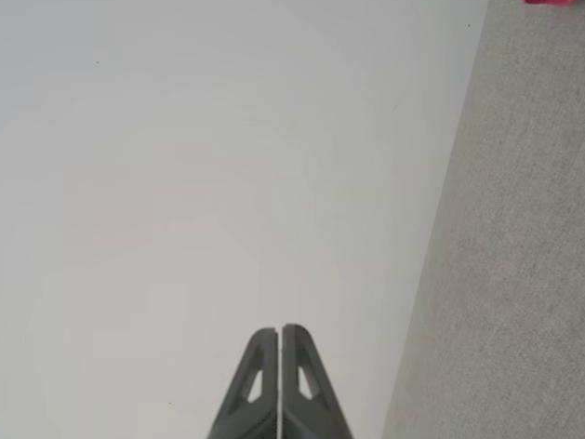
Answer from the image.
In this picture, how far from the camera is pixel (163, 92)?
Approx. 54.9 cm.
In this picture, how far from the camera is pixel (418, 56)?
Approx. 54.3 cm.
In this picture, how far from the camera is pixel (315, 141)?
Approx. 57.7 cm.
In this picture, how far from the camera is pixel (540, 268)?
Approx. 23.6 cm.
